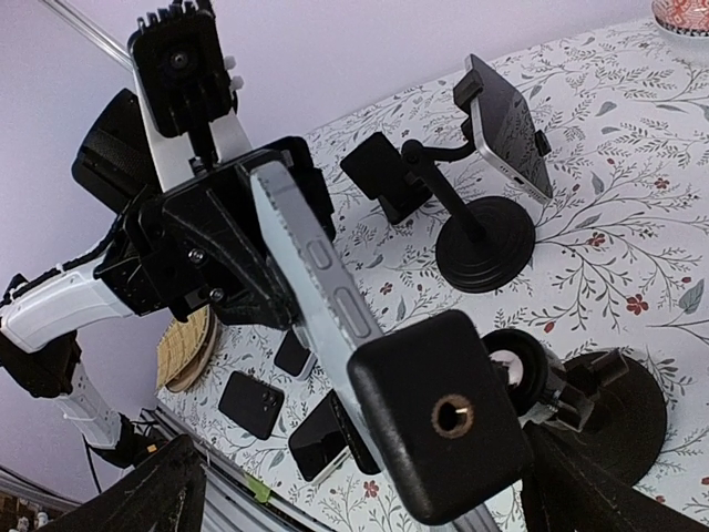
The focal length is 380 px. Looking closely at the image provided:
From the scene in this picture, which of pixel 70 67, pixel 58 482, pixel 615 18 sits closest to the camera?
pixel 615 18

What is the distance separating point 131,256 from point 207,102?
16.0 cm

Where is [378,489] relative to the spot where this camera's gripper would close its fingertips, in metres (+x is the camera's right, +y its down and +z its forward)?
(0.020, 0.162, 0.221)

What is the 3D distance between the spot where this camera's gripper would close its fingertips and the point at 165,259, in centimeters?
12.6

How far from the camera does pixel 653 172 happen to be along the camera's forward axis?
0.920 ft

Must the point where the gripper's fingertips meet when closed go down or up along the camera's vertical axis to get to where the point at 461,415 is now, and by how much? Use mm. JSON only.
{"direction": "up", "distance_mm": 26}

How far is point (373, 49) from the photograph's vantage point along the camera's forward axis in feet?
2.054

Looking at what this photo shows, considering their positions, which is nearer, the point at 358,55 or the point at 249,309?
the point at 249,309

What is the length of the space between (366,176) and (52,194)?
0.717m

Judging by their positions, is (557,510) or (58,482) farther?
(58,482)

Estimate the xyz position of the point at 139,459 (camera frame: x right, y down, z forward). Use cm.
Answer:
(-38.3, 34.5, 52.9)

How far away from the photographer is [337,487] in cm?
34.4

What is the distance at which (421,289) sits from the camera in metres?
0.411

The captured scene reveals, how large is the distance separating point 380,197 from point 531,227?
0.781 ft

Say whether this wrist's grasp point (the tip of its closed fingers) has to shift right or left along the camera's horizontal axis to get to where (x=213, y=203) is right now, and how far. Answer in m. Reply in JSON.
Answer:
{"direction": "left", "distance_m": 0.056}

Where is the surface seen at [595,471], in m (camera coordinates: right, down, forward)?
(0.053, 0.046, 0.063)

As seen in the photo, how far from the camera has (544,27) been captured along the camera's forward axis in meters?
0.471

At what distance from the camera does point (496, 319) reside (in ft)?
1.088

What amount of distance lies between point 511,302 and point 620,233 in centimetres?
12.3

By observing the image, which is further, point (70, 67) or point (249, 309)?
point (70, 67)

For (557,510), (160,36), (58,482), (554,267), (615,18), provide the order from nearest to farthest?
(557,510), (160,36), (554,267), (615,18), (58,482)

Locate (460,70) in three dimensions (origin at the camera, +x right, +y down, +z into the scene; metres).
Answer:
(0.185, -0.344, 0.595)

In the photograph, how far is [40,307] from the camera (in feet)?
0.880

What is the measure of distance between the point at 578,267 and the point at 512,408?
0.293 meters

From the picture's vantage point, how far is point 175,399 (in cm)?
66.4

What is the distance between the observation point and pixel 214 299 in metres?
0.169

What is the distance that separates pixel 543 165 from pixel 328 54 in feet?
1.879
